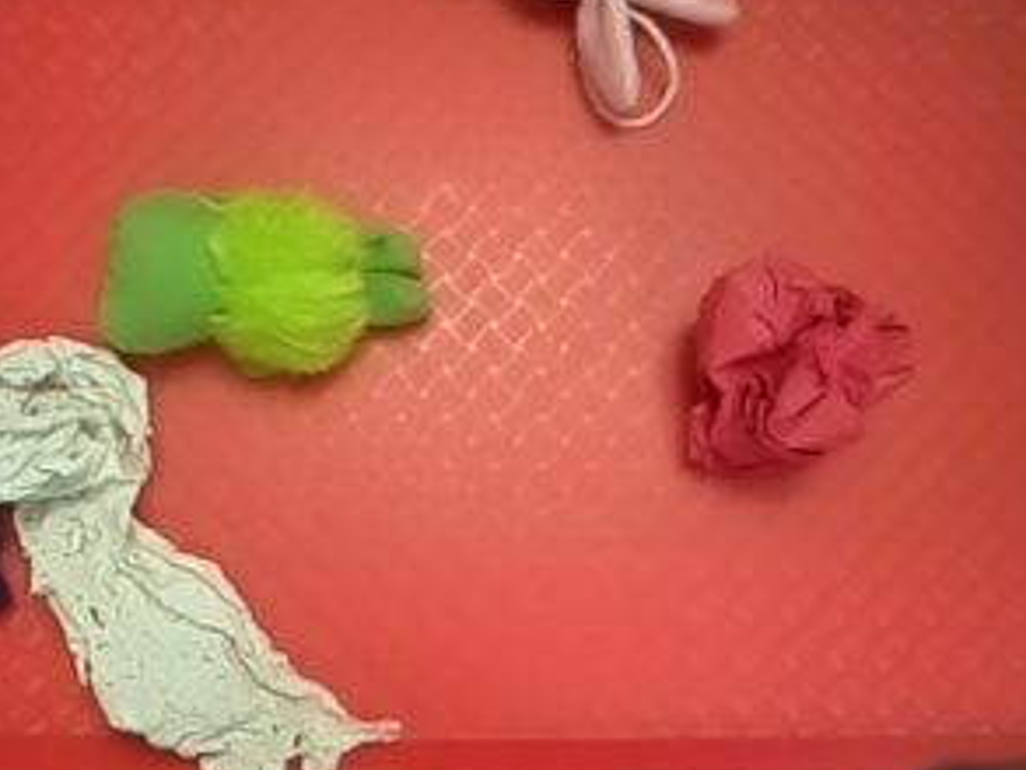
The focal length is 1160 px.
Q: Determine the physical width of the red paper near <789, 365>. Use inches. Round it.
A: About 2 inches.
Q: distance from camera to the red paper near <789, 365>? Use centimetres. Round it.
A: Depth: 26 centimetres.
